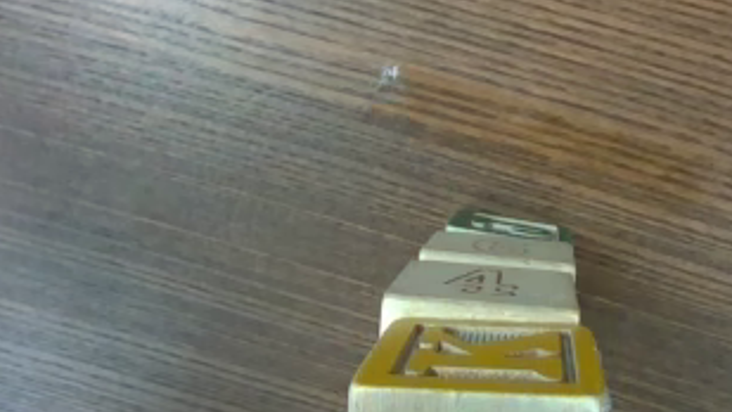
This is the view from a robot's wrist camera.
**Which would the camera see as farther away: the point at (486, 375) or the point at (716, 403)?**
the point at (716, 403)

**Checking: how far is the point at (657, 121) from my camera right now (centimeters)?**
19.0cm

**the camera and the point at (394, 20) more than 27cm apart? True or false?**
false

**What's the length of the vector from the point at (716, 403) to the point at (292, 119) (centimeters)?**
13.8cm

